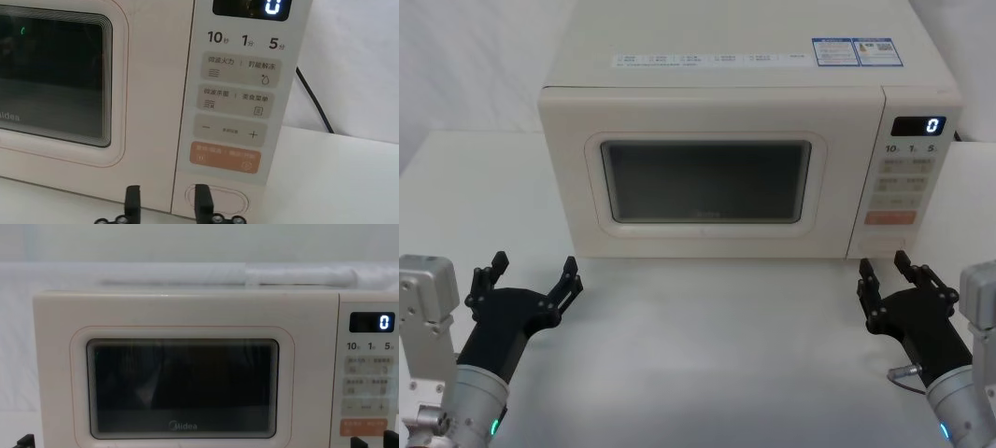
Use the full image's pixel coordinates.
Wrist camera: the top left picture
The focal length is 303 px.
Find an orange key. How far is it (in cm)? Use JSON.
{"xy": [225, 158], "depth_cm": 26.3}
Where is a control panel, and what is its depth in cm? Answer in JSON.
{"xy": [245, 89], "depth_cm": 23.7}
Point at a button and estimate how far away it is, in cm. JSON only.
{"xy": [220, 201], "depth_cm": 28.0}
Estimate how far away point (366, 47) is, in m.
0.458
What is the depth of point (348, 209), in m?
0.344
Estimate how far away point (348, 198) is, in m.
0.363
